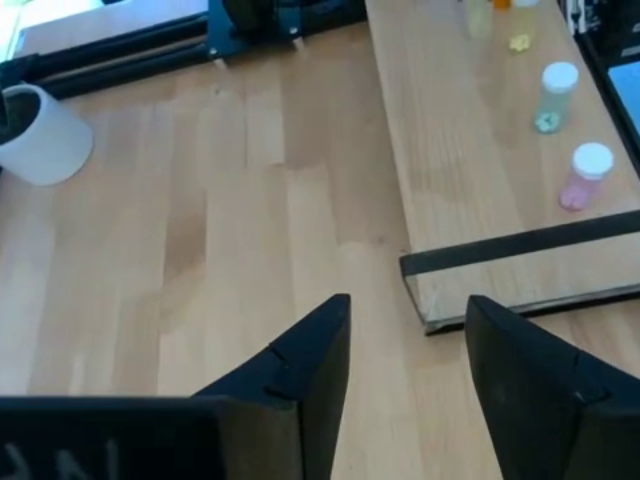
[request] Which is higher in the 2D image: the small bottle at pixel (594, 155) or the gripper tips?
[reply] the small bottle at pixel (594, 155)
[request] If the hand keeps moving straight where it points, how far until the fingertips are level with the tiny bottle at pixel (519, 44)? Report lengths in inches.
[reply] 14.8 inches
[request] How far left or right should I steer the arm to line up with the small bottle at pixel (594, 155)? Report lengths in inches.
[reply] right by 5.8 inches
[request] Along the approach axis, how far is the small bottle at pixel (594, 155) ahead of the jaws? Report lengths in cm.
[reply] 21.0 centimetres
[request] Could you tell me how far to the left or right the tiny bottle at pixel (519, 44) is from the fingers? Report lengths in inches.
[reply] right by 5.4 inches
